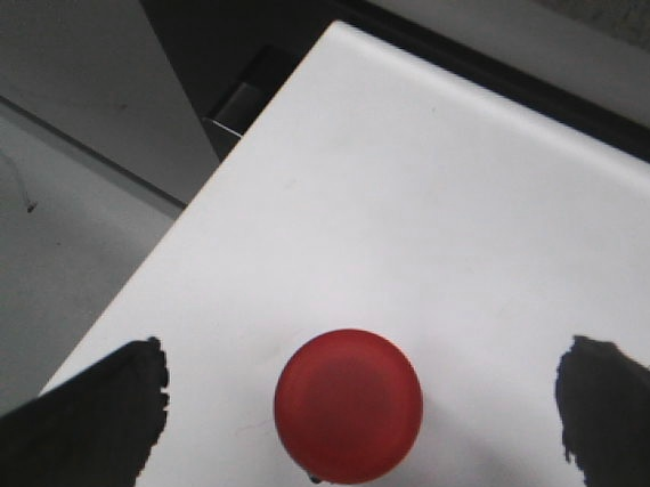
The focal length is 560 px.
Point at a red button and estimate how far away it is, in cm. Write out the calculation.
Location: (348, 399)
Endpoints: (347, 330), (347, 483)
Size in pixels = 483 - 330 = 153 px
Real size ≈ 3.8 cm
Depth = focal length * real size / size in pixels = 560 * 3.8 / 153 = 13.9 cm
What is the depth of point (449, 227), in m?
0.243
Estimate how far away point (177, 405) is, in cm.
21.6
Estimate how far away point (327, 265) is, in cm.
23.7
